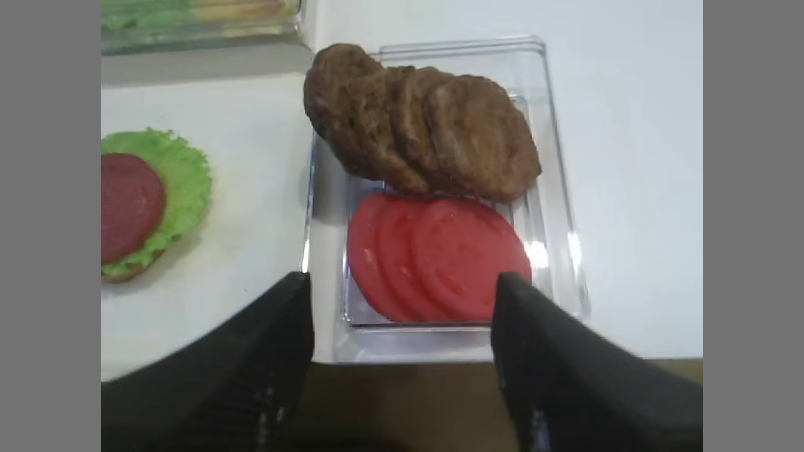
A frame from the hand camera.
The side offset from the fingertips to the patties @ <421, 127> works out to 12 millimeters to the right.
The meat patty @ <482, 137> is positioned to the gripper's right.
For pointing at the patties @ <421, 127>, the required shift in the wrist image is up.
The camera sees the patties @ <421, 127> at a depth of 282 millimeters.
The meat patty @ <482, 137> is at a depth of 291 millimeters.
